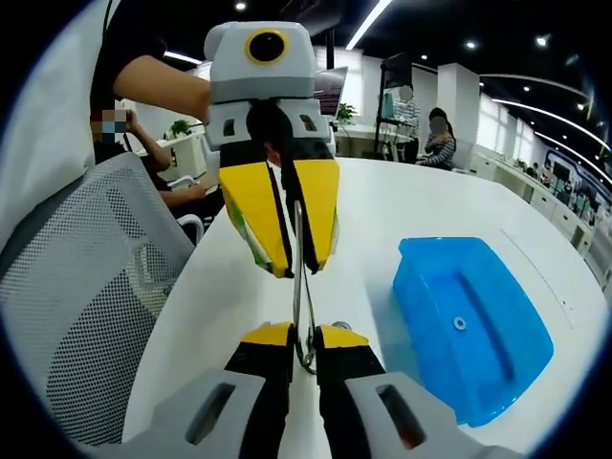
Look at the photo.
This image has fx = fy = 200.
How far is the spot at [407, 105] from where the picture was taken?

It's about 148.9 centimeters away.

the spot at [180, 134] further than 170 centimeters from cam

yes

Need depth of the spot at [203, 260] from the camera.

Maybe 21.4 centimeters.

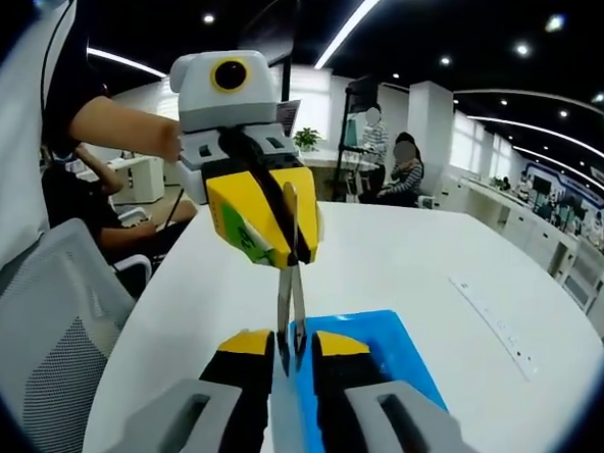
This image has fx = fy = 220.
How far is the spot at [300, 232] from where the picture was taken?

It's about 7.8 centimeters away.

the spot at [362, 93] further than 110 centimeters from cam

yes

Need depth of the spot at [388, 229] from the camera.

Maybe 57.2 centimeters.

